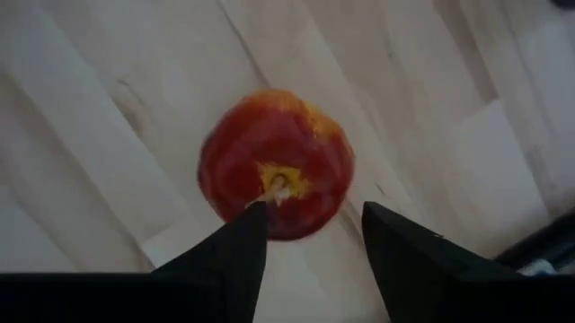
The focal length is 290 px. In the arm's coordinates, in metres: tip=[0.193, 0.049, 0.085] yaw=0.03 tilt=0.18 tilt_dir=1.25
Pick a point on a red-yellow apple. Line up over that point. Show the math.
Red-yellow apple: pixel (275, 161)
Spot straight below the gripper: (312, 197)
Gap right in the picture ≈ -0.017 m
Gap up in the picture ≈ 0.017 m
Picture right, in the arm's axes = (cos(yaw), sin(yaw)) = (cos(0.03), sin(0.03)) = (1.000, 0.030)
Picture up, in the arm's axes = (-sin(yaw), cos(yaw)) = (-0.030, 1.000)
Move = gap right · picture right + gap up · picture up = -0.017 · (1.000, 0.030) + 0.017 · (-0.030, 1.000) = (-0.018, 0.016) m
New position = tip + move = (0.193, 0.049) + (-0.018, 0.016) = (0.175, 0.065) m
Length of the move = √((-0.018)² + 0.016²) = 0.024 m
Lined up before the move (within 0.02 m)? 0.024 ≥ 0.02, so no
